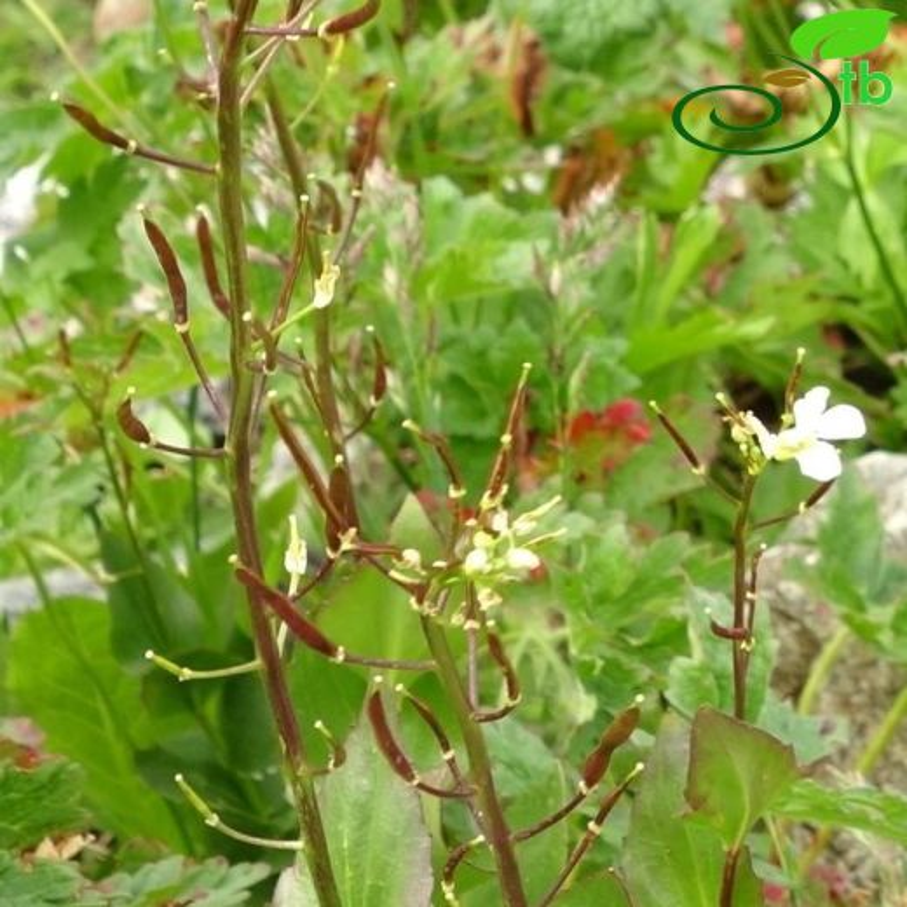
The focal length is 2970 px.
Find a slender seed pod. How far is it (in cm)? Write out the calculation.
Pixel: (128, 142)
Edge pixels: (63, 109), (211, 175)
Size in pixels = √((211 − 63)² + (175 − 109)²) = 162 px
Real size ≈ 1.7 cm
Distance = focal length × real size ÷ size in pixels = 2970 × 1.7 ÷ 162 = 31.2 cm
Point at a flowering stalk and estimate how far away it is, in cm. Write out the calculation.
Pixel: (754, 457)
Edge pixels: (736, 716), (803, 353)
Size in pixels = √((803 − 736)² + (716 − 353)²) = 369 px
Real size ≈ 3.7 cm
Distance = focal length × real size ÷ size in pixels = 2970 × 3.7 ÷ 369 = 29.8 cm
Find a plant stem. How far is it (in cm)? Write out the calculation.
Pixel: (742, 597)
Edge pixels: (740, 719), (747, 477)
Size in pixels = √((747 − 740)² + (719 − 477)²) = 242 px
Real size ≈ 2.5 cm
Distance = focal length × real size ÷ size in pixels = 2970 × 2.5 ÷ 242 = 30.7 cm
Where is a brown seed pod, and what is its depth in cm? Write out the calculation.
Pixel: (170, 271)
Edge pixels: (152, 220), (187, 323)
Size in pixels = √((187 − 152)² + (323 − 220)²) = 109 px
Real size ≈ 1.1 cm
Distance = focal length × real size ÷ size in pixels = 2970 × 1.1 ÷ 109 = 30.0 cm
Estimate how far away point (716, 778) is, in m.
0.295
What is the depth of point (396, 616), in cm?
34.7
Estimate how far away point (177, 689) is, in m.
0.401
